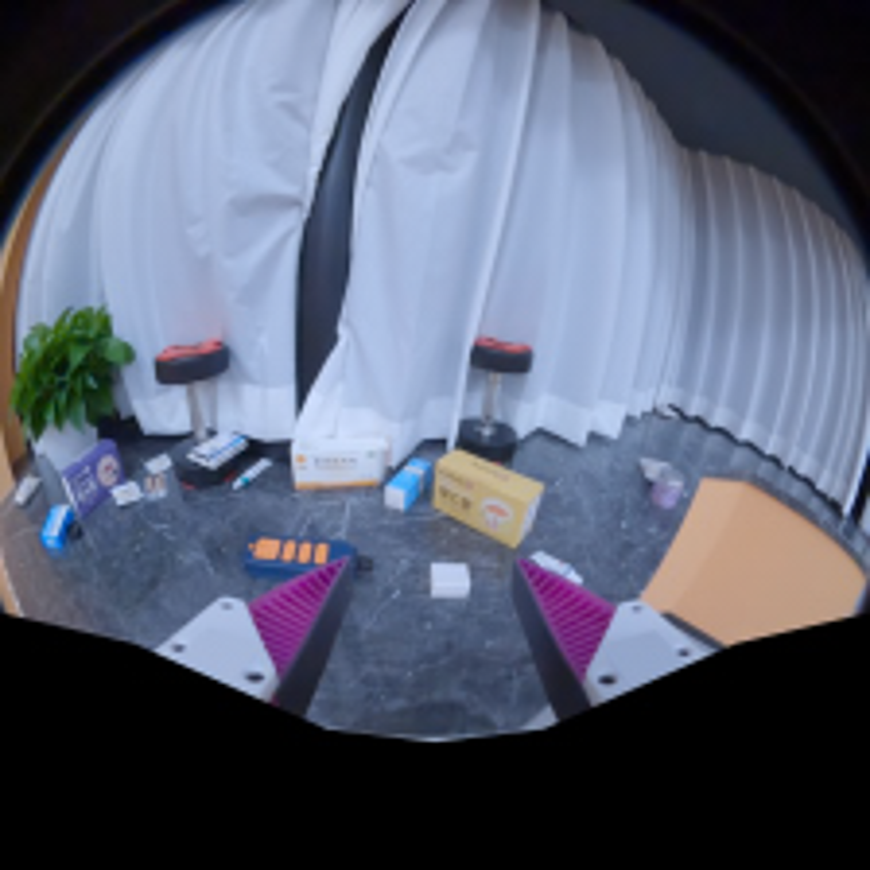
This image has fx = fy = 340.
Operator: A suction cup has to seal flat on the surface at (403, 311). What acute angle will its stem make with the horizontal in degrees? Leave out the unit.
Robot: 1
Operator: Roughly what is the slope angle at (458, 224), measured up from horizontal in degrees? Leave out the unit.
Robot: 81
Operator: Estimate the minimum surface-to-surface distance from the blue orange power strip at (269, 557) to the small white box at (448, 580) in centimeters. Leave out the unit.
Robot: 9.2
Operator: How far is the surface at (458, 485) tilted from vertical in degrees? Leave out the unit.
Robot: 0
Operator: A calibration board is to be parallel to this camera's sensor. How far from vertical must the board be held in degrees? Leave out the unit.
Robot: 24
